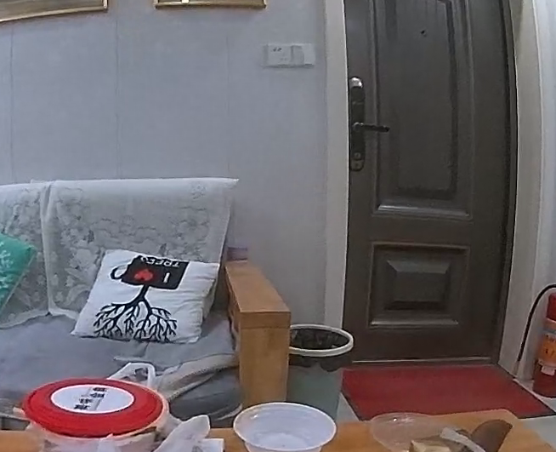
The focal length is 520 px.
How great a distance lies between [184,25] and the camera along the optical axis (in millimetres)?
1817

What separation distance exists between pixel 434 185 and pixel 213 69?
42.72 inches

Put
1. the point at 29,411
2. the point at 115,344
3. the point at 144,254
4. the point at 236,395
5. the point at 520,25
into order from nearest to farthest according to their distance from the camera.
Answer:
the point at 29,411 → the point at 236,395 → the point at 115,344 → the point at 144,254 → the point at 520,25

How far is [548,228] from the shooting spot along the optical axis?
216.1cm

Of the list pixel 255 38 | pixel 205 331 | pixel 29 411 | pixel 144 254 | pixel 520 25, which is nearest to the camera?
pixel 29 411

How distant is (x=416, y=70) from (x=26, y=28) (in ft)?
5.248

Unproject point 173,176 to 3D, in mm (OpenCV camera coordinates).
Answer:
(-371, -183, 1852)

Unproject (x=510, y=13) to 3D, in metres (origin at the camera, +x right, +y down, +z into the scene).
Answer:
(1.165, -1.084, 2.244)

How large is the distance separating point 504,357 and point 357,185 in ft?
3.630

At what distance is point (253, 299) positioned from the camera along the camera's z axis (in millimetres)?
1313

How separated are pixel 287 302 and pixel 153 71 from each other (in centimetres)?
99.3

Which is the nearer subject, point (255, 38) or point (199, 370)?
point (199, 370)

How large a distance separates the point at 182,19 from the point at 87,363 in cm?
127.2

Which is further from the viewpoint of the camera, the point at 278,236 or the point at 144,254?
the point at 278,236

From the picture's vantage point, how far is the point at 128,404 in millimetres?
567

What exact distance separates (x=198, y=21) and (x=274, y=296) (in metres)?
1.094

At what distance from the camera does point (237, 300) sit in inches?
50.86

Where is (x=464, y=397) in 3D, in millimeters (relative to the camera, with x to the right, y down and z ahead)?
(798, 665, 1988)

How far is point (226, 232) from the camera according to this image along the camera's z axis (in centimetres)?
177.0

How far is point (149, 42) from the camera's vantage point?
179.9 cm

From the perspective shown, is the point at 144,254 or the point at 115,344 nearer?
the point at 115,344

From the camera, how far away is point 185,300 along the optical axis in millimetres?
1549

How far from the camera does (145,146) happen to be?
5.993 ft
